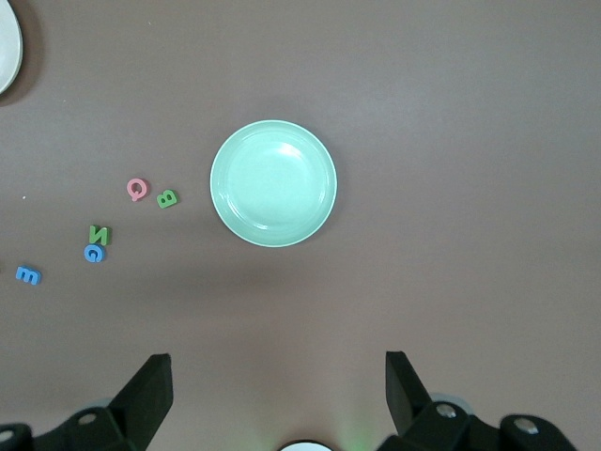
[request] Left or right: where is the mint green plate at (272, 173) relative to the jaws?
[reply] left
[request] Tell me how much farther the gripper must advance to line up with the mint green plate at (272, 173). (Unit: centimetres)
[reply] 43.7 cm
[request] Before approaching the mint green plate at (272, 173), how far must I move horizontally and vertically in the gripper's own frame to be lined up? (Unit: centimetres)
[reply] 3.3 cm left, 9.6 cm up
